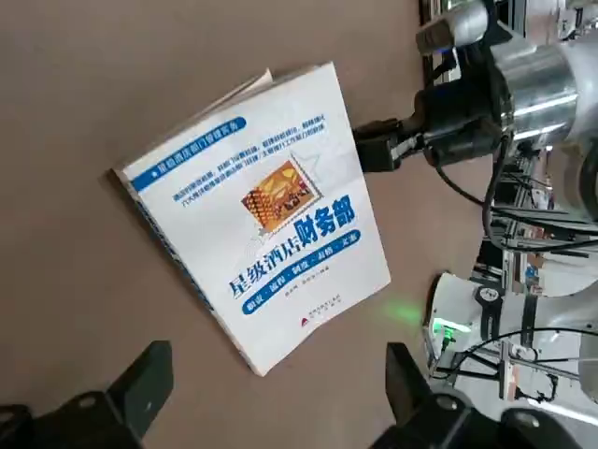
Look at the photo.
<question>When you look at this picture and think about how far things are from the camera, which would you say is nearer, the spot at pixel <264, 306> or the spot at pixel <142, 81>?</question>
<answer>The spot at pixel <142, 81>, by the look of it.</answer>
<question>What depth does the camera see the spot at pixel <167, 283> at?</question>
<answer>I'd estimate 26.9 centimetres.</answer>
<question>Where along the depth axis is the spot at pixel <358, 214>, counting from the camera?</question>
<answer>I'd estimate 33.2 centimetres.</answer>
